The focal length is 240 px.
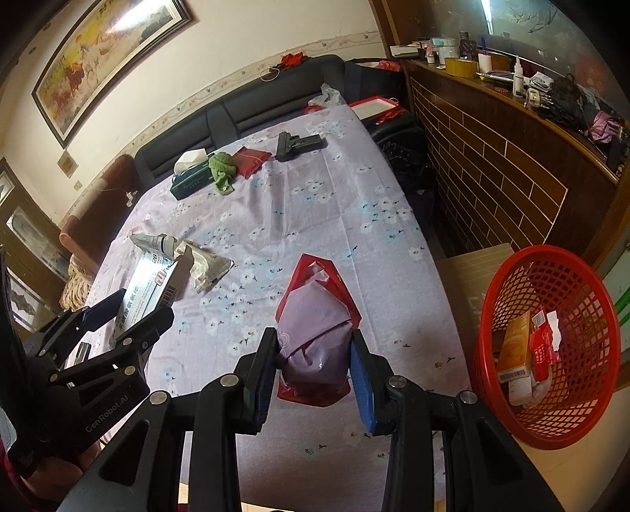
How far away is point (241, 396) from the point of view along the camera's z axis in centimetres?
7.3

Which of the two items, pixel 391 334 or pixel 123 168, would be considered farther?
pixel 123 168

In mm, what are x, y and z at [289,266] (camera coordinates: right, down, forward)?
(-27, -6, 319)

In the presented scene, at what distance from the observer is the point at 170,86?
1211 millimetres

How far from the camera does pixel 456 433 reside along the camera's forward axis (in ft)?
0.175

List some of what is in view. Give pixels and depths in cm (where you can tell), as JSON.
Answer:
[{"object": "purple flowered cloth", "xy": [315, 205], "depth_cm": 37.7}, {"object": "red mesh basket", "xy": [551, 315]}]

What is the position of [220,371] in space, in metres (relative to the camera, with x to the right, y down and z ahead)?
(-0.110, 0.123, 0.264)

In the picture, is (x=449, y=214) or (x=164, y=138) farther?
(x=164, y=138)

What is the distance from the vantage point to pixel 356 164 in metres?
0.401

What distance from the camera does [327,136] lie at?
0.506 metres

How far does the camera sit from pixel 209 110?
1.284 metres

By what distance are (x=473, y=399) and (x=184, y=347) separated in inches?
13.60

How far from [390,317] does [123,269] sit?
0.641m

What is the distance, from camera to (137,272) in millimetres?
165

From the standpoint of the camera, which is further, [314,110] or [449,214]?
[314,110]

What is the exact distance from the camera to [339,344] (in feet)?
0.339

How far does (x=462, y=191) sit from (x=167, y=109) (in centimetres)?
207.7
